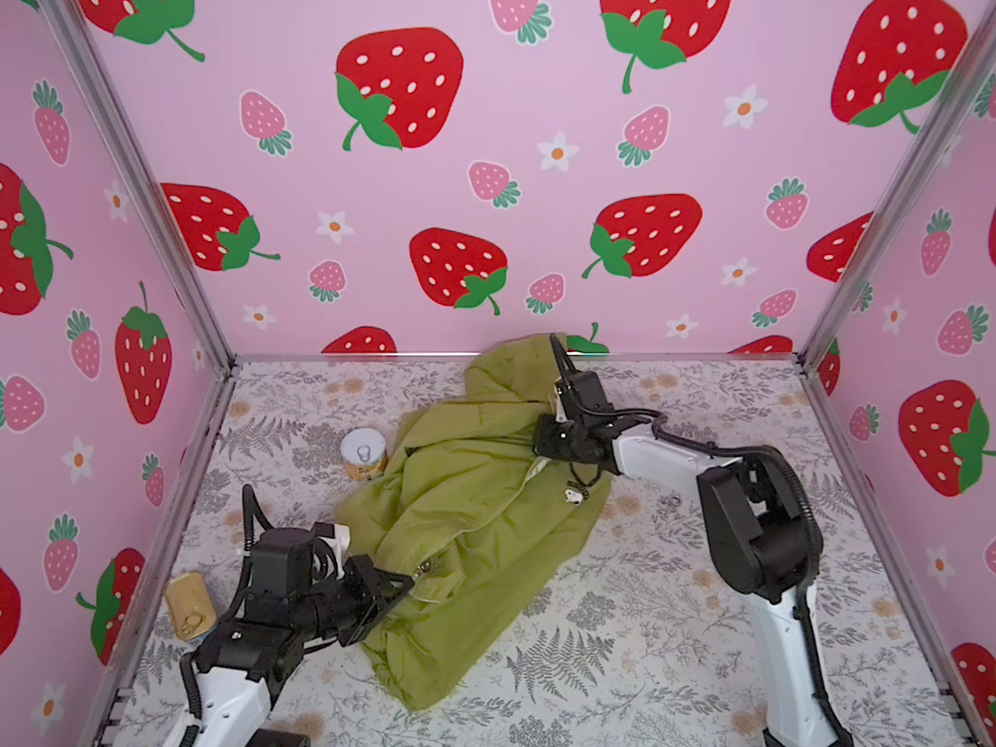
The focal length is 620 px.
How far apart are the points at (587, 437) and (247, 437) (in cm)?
63.5
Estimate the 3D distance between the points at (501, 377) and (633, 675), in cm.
56.4
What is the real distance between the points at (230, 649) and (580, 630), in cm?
49.9
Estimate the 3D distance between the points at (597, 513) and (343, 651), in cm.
44.5
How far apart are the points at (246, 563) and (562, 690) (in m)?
0.466
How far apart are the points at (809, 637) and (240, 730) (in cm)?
54.4
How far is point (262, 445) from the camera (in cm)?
111.0
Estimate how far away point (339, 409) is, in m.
1.162
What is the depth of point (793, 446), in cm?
110.9
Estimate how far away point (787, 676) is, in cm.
62.6
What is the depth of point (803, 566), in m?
0.611
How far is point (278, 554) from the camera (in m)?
0.627
